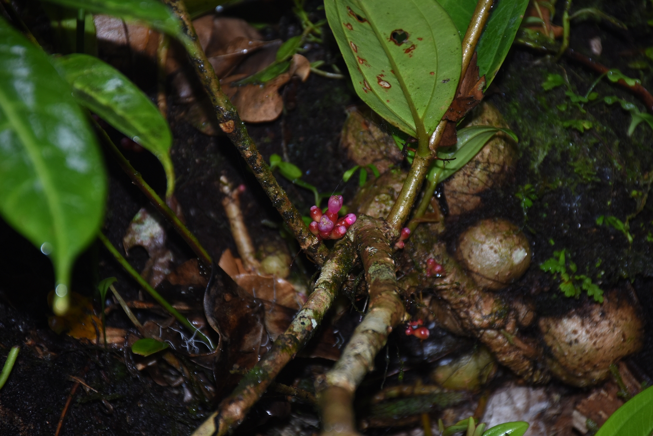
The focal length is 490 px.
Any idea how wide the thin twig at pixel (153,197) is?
0.2 inches.
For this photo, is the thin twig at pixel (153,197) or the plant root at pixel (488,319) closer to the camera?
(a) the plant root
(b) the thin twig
(b) the thin twig
